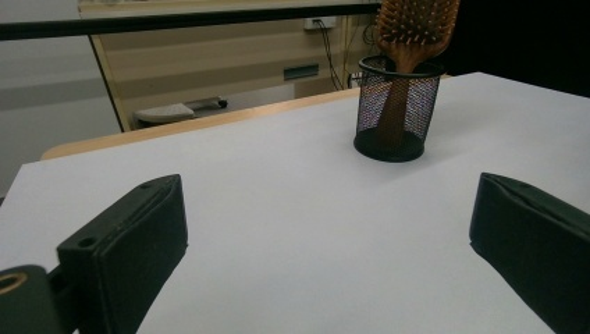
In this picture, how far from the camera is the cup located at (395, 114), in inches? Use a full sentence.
In this image, the depth of the cup located at (395, 114) is roughly 12 inches.

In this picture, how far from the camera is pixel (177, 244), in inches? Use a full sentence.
In this image, the depth of pixel (177, 244) is roughly 3 inches.

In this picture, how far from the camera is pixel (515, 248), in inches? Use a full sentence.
In this image, the depth of pixel (515, 248) is roughly 3 inches.

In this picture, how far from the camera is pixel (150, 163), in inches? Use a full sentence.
In this image, the depth of pixel (150, 163) is roughly 13 inches.

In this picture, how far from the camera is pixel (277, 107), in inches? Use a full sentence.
In this image, the depth of pixel (277, 107) is roughly 21 inches.

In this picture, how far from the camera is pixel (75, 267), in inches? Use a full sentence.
In this image, the depth of pixel (75, 267) is roughly 2 inches.

